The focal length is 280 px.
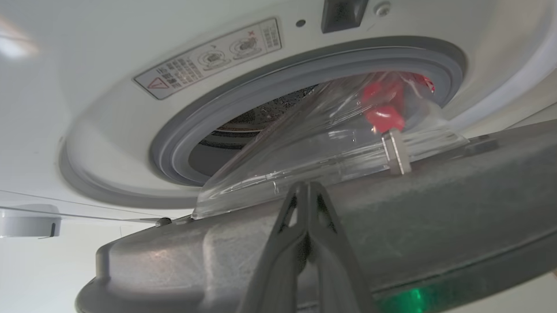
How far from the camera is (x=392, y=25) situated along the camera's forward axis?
14.9 centimetres

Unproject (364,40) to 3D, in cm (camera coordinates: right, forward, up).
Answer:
(4.7, 15.7, 6.3)

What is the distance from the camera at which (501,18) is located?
157 millimetres

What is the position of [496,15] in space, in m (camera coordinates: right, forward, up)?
(0.121, 0.154, 0.078)

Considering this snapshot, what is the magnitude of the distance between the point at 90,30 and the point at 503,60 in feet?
0.861

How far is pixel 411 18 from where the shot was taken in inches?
5.79

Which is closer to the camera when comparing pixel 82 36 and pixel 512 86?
pixel 82 36

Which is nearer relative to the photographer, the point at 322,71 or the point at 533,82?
the point at 322,71

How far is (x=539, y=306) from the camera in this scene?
0.493 metres

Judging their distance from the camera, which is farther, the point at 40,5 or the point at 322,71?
the point at 322,71

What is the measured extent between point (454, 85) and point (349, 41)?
0.410 feet

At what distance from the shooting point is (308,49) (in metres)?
0.154

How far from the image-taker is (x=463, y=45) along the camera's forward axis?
18.2 centimetres

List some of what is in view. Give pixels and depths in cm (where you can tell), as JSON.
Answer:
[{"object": "washing machine door", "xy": [447, 206]}, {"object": "grey rubber gasket", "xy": [297, 70], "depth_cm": 16.5}, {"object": "bulging glass bowl", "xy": [303, 147]}]

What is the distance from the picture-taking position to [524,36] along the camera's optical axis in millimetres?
179

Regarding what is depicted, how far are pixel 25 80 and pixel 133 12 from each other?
6.2 cm

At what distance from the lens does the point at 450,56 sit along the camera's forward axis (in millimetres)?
192
